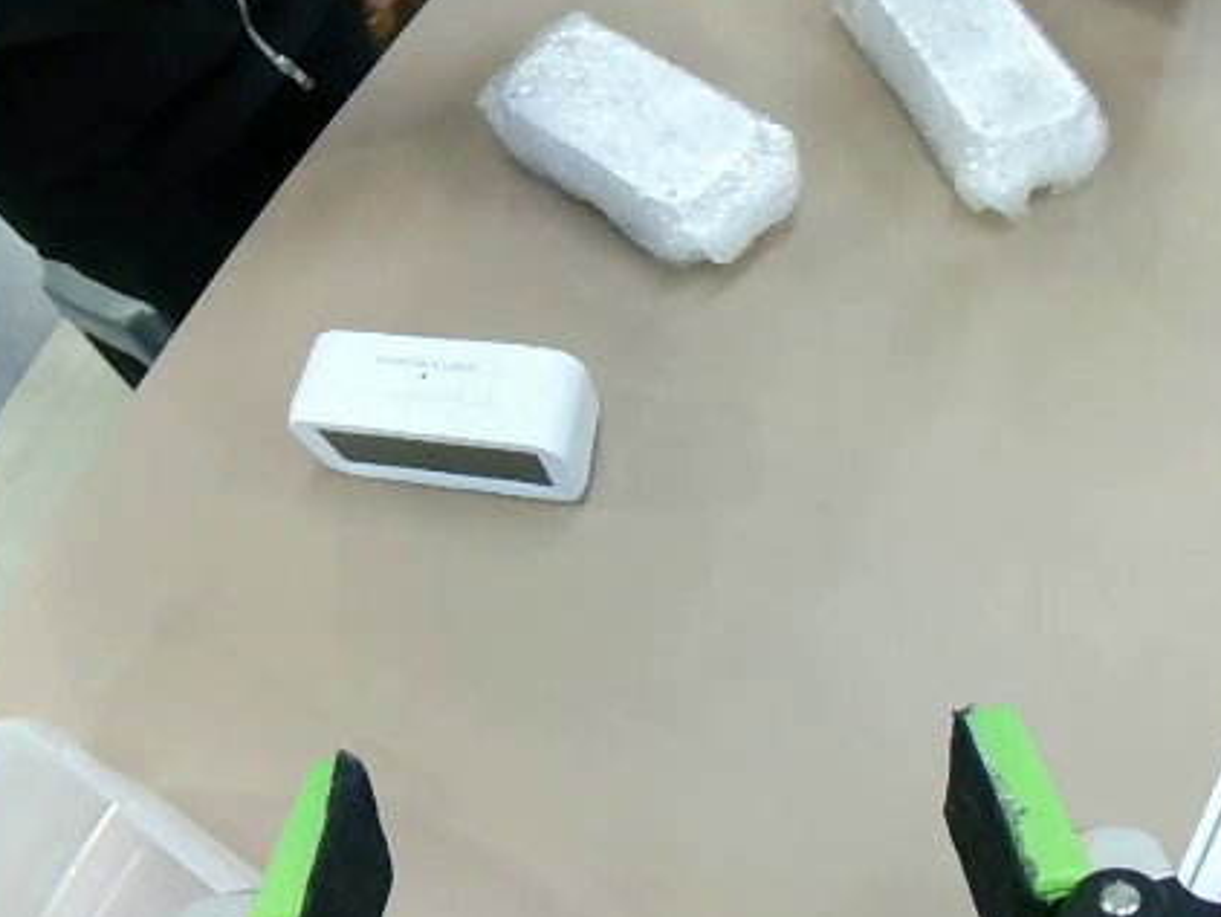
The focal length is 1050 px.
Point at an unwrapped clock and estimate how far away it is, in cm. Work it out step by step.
Pixel: (441, 409)
Edge pixels: (297, 393), (596, 430)
Size in the image = sqrt((596 - 297)^2 + (430 - 393)^2) = 301 px
Actual size ≈ 13.8 cm
Distance from the camera = focal length * actual size / size in the image = 1050 * 13.8 / 301 = 48.1 cm
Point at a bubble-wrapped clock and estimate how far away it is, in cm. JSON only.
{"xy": [637, 134], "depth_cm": 50.9}
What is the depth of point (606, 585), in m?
0.483
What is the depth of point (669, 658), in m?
0.467
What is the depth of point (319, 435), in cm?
47.8
